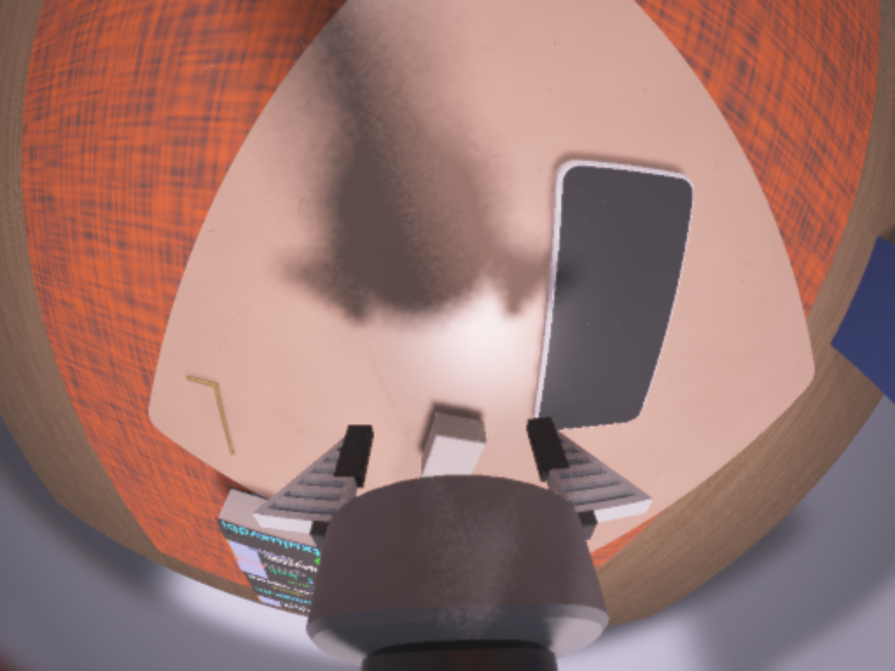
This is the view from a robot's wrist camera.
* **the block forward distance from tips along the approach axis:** 34 mm
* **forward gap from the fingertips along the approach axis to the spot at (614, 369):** 42 mm
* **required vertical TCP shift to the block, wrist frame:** down: 44 mm
